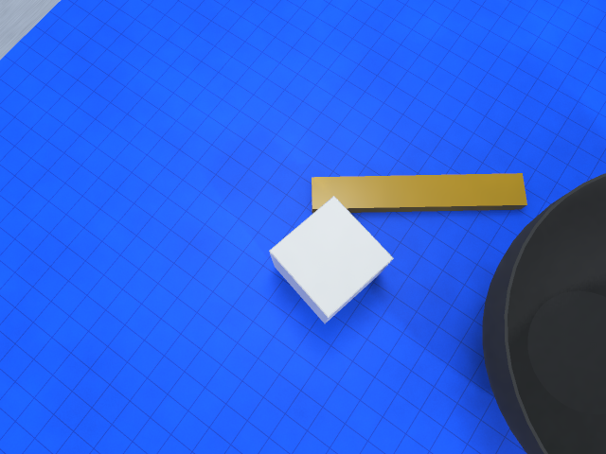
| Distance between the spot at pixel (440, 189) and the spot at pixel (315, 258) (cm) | 10.5 |
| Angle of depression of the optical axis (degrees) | 74 |
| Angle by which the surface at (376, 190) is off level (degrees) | 0 |
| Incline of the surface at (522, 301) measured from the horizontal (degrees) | 36 |
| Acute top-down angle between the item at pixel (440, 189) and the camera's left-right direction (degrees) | 1 |
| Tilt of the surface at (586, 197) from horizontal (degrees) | 78 |
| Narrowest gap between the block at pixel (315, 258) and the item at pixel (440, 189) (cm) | 0.5 |
